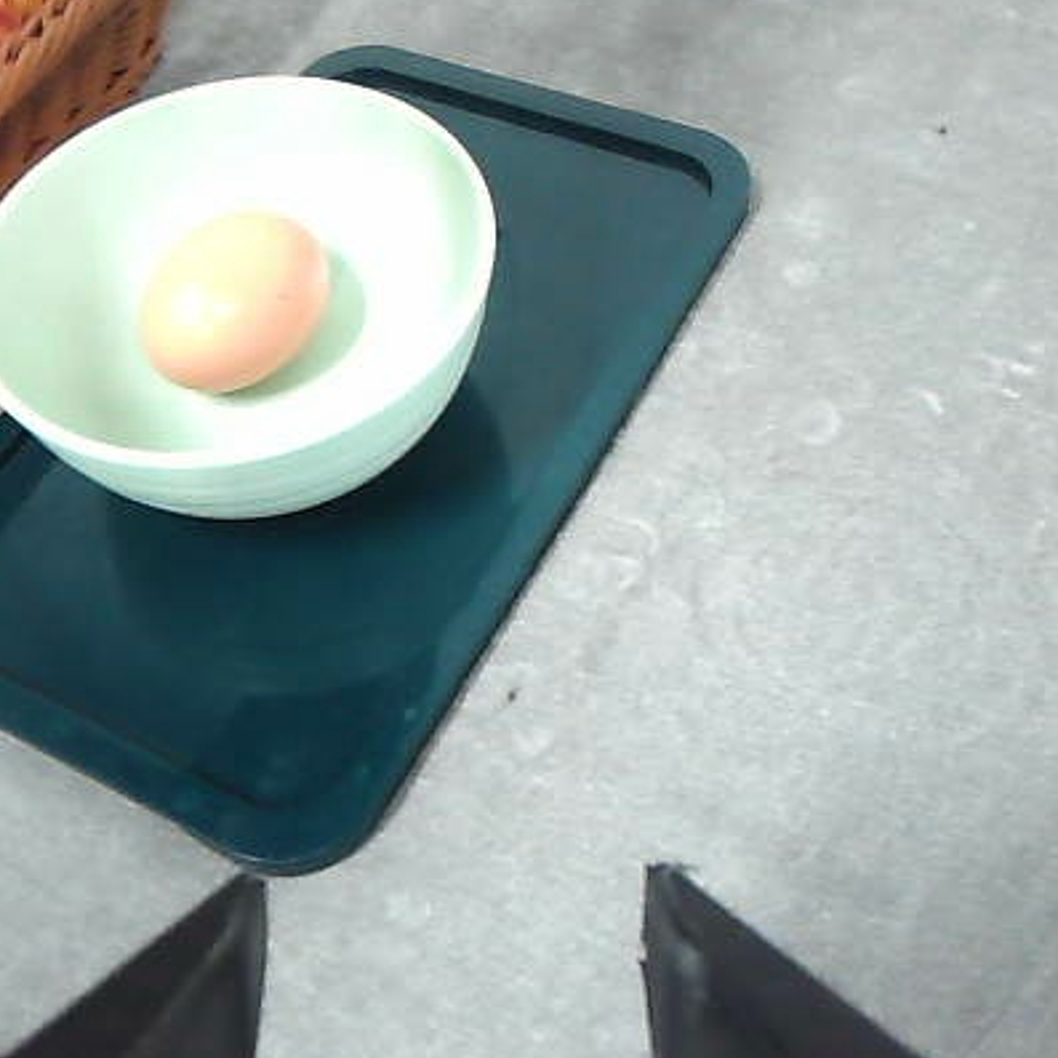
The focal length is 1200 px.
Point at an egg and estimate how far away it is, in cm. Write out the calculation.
Position in the image: (233, 302)
Opposite edges: (191, 386), (276, 217)
Span in pixels = √((276 - 191)² + (386 - 217)²) = 189 px
Real span ≈ 5.1 cm
Distance = focal length · real span / span in pixels = 1200 · 5.1 / 189 = 32.4 cm
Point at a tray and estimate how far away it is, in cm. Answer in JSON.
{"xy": [251, 675], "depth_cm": 30.8}
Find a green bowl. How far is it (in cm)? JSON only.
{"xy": [334, 155], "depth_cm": 33.1}
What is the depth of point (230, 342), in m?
0.315
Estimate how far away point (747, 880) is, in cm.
27.4
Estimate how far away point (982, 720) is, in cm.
28.8
